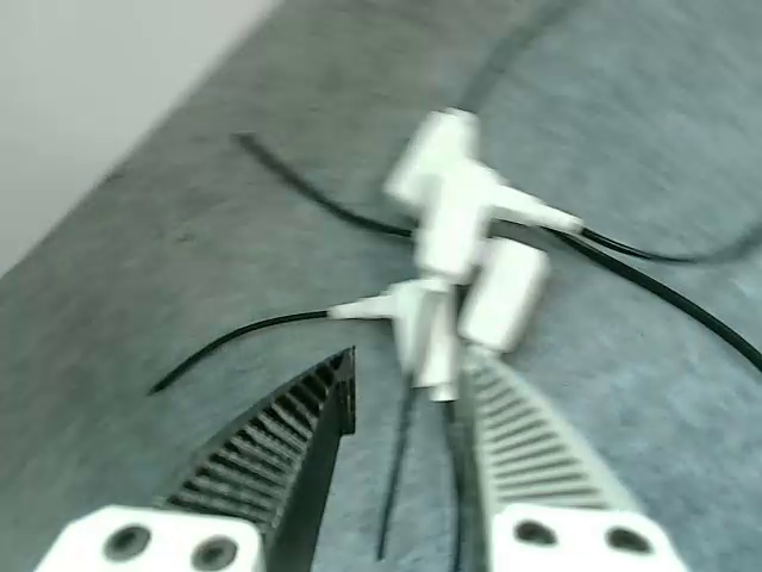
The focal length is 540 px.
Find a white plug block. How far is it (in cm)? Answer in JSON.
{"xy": [501, 300], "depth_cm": 25.4}
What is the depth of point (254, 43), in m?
0.334
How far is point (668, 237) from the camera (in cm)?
25.0
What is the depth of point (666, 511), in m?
0.233
